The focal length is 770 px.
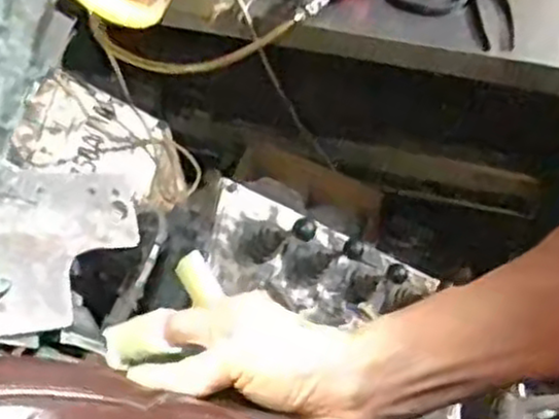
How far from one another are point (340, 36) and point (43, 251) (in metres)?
0.587

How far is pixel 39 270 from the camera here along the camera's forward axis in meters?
0.426

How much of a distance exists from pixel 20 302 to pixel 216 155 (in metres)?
1.173

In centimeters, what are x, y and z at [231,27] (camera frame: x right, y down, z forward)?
(-5.8, -22.6, 97.0)

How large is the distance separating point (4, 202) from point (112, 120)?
0.638 m

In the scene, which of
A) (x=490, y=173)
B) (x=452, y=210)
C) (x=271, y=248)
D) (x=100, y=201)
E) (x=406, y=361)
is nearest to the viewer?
(x=406, y=361)

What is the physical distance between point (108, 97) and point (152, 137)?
0.078 meters

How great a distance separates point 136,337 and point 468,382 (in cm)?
20.7

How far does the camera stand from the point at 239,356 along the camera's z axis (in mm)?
410

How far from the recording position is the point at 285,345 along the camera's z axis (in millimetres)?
414

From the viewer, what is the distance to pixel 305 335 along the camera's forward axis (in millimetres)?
421

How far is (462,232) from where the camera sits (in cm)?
164.3

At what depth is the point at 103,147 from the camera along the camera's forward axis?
1042mm

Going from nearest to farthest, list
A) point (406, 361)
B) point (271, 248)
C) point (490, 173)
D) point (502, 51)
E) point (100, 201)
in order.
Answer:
point (406, 361)
point (100, 201)
point (271, 248)
point (502, 51)
point (490, 173)

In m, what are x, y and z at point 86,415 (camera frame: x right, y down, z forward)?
(-0.088, 0.096, 0.367)

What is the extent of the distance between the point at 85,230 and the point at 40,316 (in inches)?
2.29

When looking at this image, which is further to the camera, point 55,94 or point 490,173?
point 490,173

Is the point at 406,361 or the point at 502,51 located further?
the point at 502,51

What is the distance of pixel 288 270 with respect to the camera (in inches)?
32.19

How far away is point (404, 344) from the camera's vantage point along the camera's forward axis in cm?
41.0

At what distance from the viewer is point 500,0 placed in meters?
0.925

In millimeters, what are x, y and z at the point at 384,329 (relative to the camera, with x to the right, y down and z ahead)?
(57, 66, 415)

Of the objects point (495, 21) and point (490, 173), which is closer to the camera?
point (495, 21)
